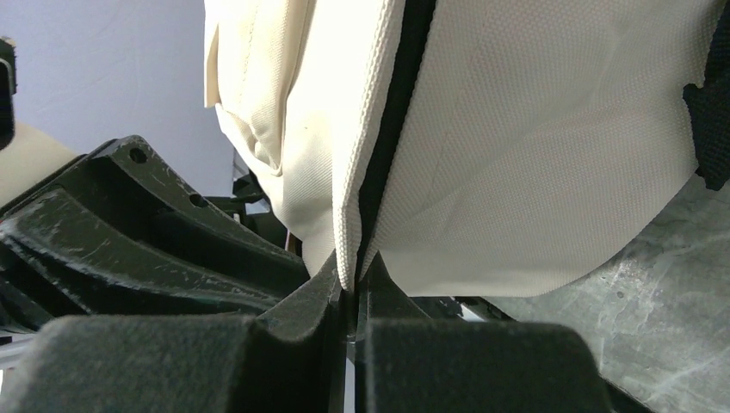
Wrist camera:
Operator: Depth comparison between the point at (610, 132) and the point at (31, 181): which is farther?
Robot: the point at (31, 181)
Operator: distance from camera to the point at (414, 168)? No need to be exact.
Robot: 99 millimeters
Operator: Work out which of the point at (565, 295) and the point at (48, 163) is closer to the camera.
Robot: the point at (48, 163)
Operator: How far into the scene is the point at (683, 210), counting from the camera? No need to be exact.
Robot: 141 millimeters
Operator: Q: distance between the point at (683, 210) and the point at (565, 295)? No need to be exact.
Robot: 63 millimeters
